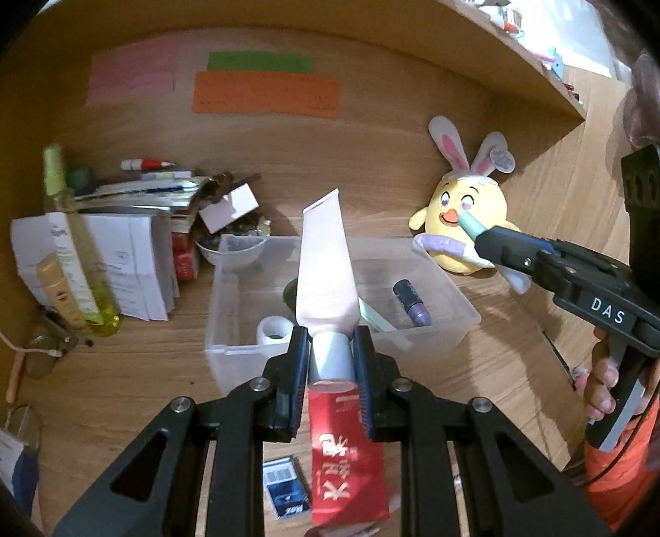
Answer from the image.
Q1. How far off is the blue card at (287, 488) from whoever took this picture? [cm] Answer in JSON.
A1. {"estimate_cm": 14.5}

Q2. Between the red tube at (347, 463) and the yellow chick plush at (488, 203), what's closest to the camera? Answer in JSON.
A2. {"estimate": "red tube"}

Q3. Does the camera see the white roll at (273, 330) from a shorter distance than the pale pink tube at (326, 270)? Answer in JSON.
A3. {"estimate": false}

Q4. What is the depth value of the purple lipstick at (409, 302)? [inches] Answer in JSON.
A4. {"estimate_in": 12.9}

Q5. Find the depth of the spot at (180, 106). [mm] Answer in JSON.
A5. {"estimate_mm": 267}

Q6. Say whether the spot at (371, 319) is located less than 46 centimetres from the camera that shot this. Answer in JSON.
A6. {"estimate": true}

